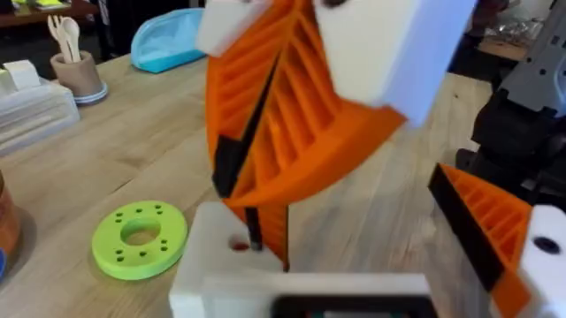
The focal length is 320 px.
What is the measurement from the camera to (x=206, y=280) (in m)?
0.088

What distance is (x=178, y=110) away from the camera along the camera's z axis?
54.8 centimetres

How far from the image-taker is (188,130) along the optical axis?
1.660 ft

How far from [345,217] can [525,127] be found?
0.213 m

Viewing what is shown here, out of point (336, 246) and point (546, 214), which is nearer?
point (546, 214)

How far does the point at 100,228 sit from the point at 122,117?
25.1 cm

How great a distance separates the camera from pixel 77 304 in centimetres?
27.9

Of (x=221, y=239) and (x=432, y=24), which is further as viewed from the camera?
(x=221, y=239)

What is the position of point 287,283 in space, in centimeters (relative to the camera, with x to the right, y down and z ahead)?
(0.2, 3.1, 8.3)

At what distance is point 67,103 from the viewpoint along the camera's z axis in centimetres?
47.2

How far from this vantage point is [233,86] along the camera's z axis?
14.2 centimetres

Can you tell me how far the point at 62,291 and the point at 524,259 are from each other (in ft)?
1.112

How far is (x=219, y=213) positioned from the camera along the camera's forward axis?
0.396ft

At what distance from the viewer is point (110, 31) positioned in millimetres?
2480

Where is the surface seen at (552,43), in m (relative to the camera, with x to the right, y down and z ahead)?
(0.250, -0.109, 0.296)

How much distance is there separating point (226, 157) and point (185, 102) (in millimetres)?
472

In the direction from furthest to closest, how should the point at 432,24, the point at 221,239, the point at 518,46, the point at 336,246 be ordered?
1. the point at 518,46
2. the point at 336,246
3. the point at 221,239
4. the point at 432,24

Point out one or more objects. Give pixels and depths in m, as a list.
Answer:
- pen cup [77,72]: 0.503 m
- white holder [212,264]: 0.101 m
